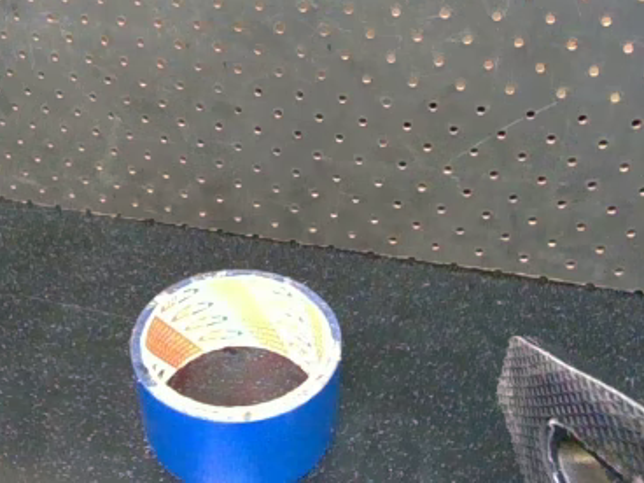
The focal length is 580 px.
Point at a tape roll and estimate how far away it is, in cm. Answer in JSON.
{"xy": [254, 441], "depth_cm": 22.1}
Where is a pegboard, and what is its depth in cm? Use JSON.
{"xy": [469, 79], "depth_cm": 31.9}
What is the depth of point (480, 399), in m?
0.281
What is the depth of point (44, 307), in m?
0.347
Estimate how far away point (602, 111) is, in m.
0.305
